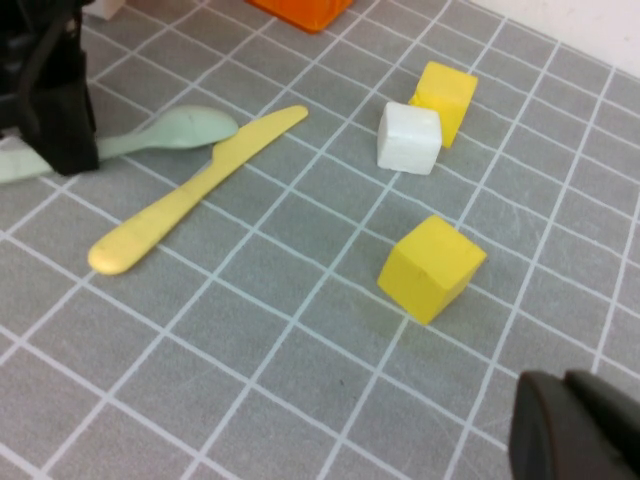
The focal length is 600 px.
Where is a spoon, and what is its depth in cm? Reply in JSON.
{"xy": [190, 125], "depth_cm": 37.3}
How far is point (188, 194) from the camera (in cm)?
33.6
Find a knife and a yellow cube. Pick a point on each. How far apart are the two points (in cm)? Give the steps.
Knife: at (123, 247), depth: about 30.5 cm
Yellow cube: at (432, 264), depth: about 30.0 cm
Difference in the image plane: about 15.4 cm
Depth difference = 30.5 - 30.0 = 0.5 cm
Total distance = sqrt(difference in the image plane^2 + depth difference^2) = sqrt(15.4^2 + 0.5^2) = 15.4 cm
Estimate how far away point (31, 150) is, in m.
0.340
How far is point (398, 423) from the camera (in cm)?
28.5
